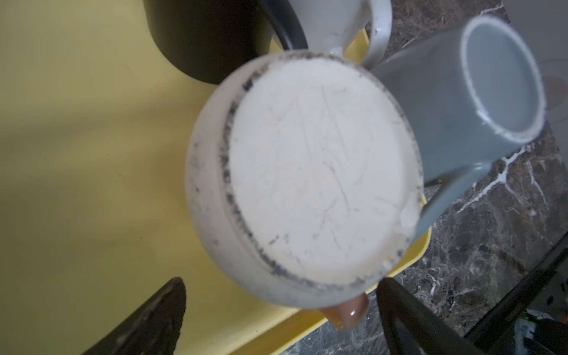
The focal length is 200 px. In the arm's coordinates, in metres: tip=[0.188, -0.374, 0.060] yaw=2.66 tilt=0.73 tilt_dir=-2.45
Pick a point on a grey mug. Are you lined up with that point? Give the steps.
Grey mug: at (462, 80)
Spot straight below the gripper: (256, 270)
Gap right in the picture ≈ 0.050 m
Gap up in the picture ≈ 0.078 m
Picture right, in the arm's axes = (cos(yaw), sin(yaw)) = (cos(2.66), sin(2.66)) = (-0.886, 0.463)
Picture up, in the arm's axes = (-sin(yaw), cos(yaw)) = (-0.463, -0.886)
Move = gap right × picture right + gap up × picture up = 0.050 × (-0.886, 0.463) + 0.078 × (-0.463, -0.886) = (-0.080, -0.046) m
Target = tip + move = (0.188, -0.374) + (-0.080, -0.046) = (0.108, -0.420) m
Distance to move = √((-0.080)² + (-0.046)²) = 0.092 m
Lined up (within 0.02 m)? 0.092 ≥ 0.02, so no
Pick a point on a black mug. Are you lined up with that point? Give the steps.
Black mug: at (208, 35)
Spot straight below the gripper: (256, 270)
Gap right in the picture ≈ -0.040 m
Gap up in the picture ≈ 0.128 m
Picture right, in the arm's axes = (cos(yaw), sin(yaw)) = (cos(2.66), sin(2.66)) = (-0.886, 0.463)
Picture up, in the arm's axes = (-sin(yaw), cos(yaw)) = (-0.463, -0.886)
Move = gap right × picture right + gap up × picture up = -0.040 × (-0.886, 0.463) + 0.128 × (-0.463, -0.886) = (-0.024, -0.132) m
Target = tip + move = (0.188, -0.374) + (-0.024, -0.132) = (0.164, -0.506) m
Distance to move = √((-0.024)² + (-0.132)²) = 0.134 m
Lined up (within 0.02 m)? 0.134 ≥ 0.02, so no
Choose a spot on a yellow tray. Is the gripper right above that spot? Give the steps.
Yellow tray: at (99, 106)
Spot straight below the gripper: (256, 270)
Gap right in the picture ≈ -0.101 m
Gap up in the picture ≈ 0.096 m
Picture right, in the arm's axes = (cos(yaw), sin(yaw)) = (cos(2.66), sin(2.66)) = (-0.886, 0.463)
Picture up, in the arm's axes = (-sin(yaw), cos(yaw)) = (-0.463, -0.886)
Move = gap right × picture right + gap up × picture up = -0.101 × (-0.886, 0.463) + 0.096 × (-0.463, -0.886) = (0.045, -0.132) m
Target = tip + move = (0.188, -0.374) + (0.045, -0.132) = (0.233, -0.506) m
Distance to move = √(0.045² + (-0.132)²) = 0.139 m
Lined up (within 0.02 m)? 0.139 ≥ 0.02, so no
